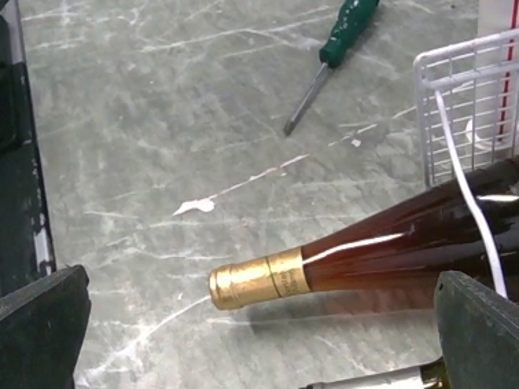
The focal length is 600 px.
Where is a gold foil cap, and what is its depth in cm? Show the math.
Location: (268, 278)
Endpoints: (211, 290), (302, 270)
Size in the image = √((302 − 211)² + (290 − 270)²) = 93 px
Physical size ≈ 6.0 cm
Depth = focal length × physical size ÷ size in the image = 600 × 6.0 ÷ 93 = 38.7 cm
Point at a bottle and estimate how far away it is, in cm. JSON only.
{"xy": [418, 241], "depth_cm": 34.4}
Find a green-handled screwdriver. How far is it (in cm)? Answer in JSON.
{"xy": [361, 3], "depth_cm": 50.3}
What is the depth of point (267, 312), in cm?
40.8
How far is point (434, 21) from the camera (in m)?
0.51
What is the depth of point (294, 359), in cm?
38.7
